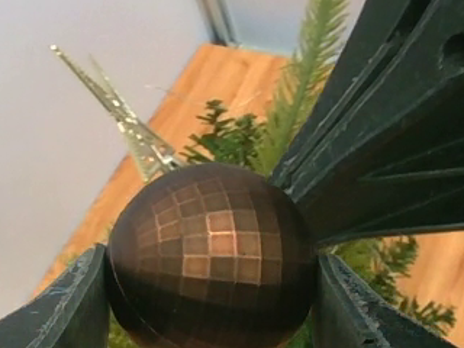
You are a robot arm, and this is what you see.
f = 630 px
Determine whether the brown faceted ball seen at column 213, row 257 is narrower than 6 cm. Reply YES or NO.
YES
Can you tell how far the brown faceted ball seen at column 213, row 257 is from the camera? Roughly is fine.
~12 cm
